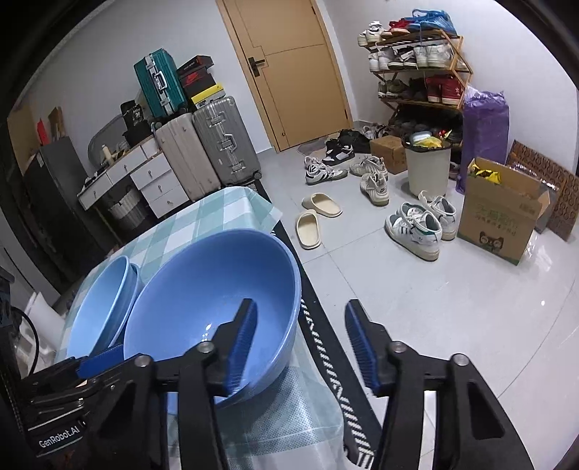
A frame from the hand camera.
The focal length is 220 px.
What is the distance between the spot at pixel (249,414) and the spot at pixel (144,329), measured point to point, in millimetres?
136mm
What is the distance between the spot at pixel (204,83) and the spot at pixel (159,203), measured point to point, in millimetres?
1174mm
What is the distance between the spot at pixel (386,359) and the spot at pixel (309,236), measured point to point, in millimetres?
1047mm
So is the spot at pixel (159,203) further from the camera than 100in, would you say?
no
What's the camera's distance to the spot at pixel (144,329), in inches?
7.0in
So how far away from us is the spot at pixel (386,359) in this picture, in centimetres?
7.3cm
